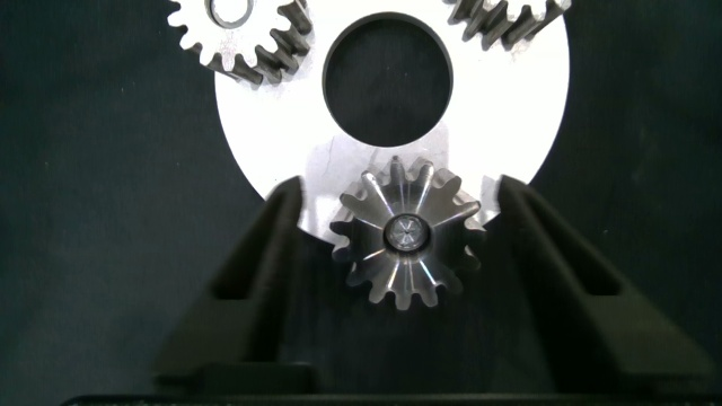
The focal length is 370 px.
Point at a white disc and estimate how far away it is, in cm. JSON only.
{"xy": [490, 140], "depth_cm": 13.9}
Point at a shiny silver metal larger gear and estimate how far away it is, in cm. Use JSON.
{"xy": [510, 20], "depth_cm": 11.1}
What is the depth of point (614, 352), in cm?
6.7
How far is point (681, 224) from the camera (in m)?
0.147
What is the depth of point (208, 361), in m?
0.065
